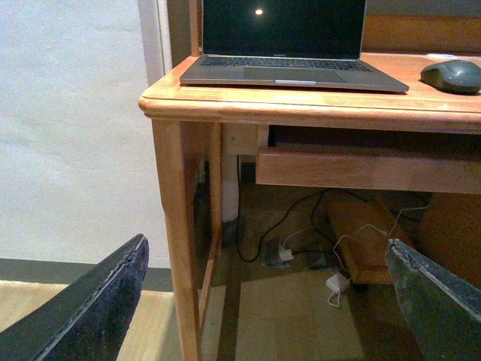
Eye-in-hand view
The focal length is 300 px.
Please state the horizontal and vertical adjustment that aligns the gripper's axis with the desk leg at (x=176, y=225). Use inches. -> 4.1 inches to the left and 8.3 inches down.
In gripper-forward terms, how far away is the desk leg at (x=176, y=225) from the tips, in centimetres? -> Roughly 28.7 centimetres.
